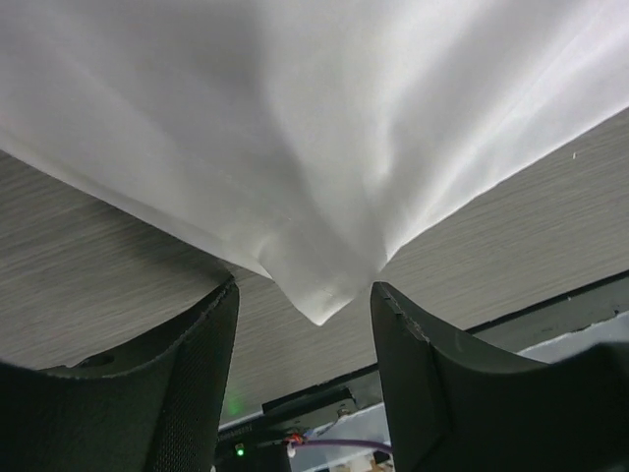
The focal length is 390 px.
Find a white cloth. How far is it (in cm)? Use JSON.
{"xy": [293, 137], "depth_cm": 9.8}
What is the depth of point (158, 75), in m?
0.08
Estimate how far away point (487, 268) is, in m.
0.21
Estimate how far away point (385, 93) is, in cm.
9.6
